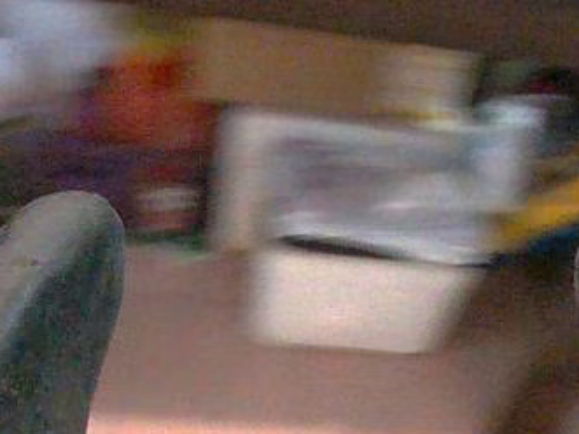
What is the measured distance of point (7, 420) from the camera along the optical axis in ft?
0.22

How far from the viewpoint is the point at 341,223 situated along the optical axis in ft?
3.07

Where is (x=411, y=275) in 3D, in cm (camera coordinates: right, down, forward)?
(16.7, 7.9, 96.7)

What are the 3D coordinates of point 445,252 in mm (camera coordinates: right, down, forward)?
(207, 47, 939)

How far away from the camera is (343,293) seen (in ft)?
3.29

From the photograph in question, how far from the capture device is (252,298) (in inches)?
45.50

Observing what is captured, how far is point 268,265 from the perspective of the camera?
3.209ft

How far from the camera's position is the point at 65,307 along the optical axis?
0.08 metres

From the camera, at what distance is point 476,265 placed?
0.95 metres

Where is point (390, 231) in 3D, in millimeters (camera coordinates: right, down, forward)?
(135, 19, 939)

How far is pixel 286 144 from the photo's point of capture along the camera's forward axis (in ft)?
3.43

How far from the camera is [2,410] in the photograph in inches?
2.58
